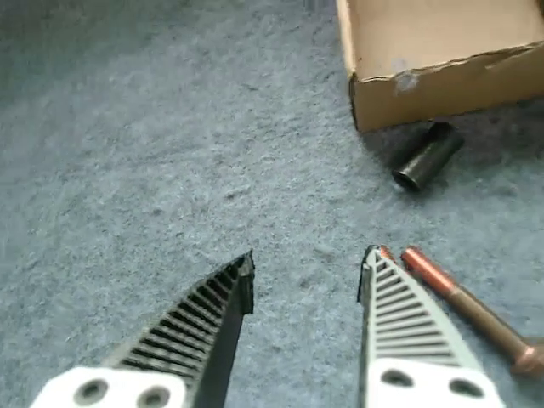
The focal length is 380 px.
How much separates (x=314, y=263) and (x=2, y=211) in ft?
0.795

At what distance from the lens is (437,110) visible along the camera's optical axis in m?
0.201

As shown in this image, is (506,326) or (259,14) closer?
(506,326)

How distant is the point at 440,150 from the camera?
0.630ft

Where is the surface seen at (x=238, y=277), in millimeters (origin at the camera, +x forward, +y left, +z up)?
(118, 10, -23)

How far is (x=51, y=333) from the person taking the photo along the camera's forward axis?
0.242 metres

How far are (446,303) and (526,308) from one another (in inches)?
1.31

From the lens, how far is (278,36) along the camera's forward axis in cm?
26.6

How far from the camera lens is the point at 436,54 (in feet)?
0.732

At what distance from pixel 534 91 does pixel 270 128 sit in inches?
5.57

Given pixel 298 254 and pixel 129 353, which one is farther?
pixel 298 254

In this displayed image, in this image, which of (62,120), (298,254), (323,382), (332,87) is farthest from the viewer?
(62,120)

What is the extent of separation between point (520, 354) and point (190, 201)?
0.187m

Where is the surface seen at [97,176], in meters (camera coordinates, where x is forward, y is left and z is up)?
(0.273, 0.124, 0.020)

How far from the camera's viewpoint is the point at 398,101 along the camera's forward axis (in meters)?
0.187

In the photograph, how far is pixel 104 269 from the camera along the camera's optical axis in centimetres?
24.5

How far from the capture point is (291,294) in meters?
0.205

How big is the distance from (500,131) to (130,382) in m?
0.206

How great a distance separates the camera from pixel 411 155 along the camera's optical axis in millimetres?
196

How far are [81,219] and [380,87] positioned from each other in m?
0.211

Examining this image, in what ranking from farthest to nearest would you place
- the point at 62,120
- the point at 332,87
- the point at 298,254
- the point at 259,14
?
the point at 62,120, the point at 259,14, the point at 332,87, the point at 298,254

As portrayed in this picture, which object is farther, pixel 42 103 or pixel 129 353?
pixel 42 103

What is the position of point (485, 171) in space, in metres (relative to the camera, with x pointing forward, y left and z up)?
(0.196, -0.109, 0.017)
